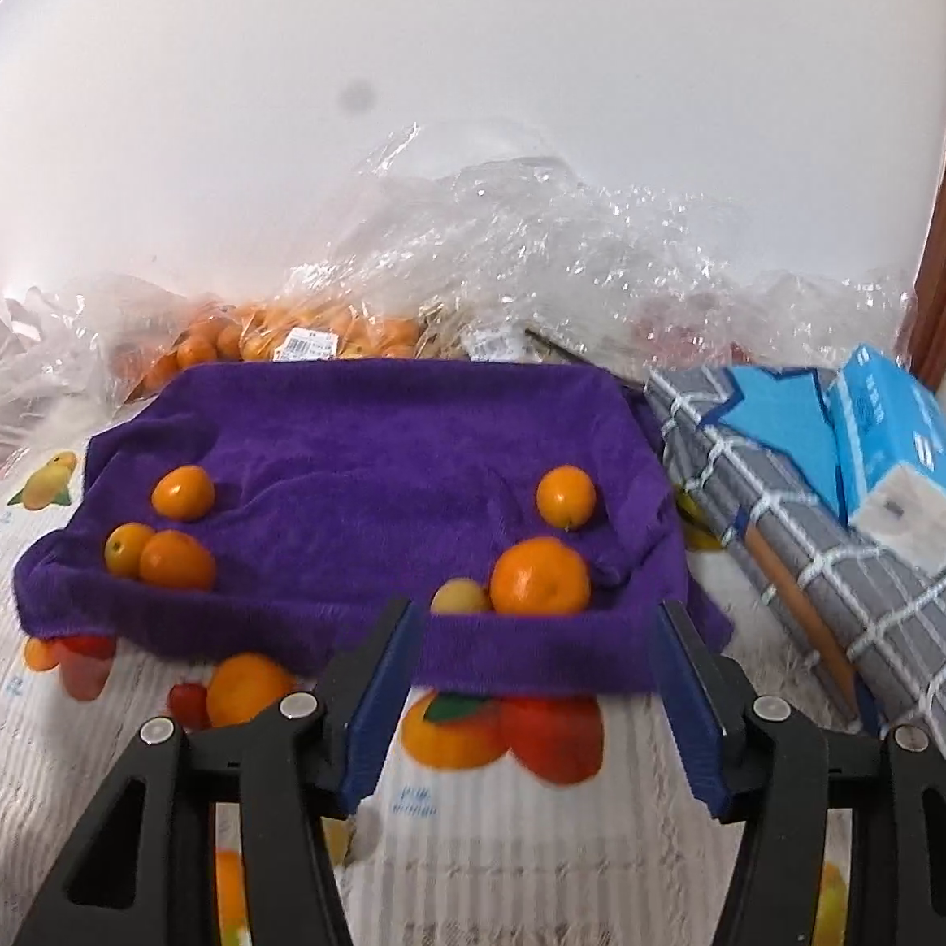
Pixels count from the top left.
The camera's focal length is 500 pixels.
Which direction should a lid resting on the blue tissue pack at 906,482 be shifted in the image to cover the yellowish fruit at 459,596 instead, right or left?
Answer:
left
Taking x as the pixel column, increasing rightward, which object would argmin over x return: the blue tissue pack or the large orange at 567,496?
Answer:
the large orange
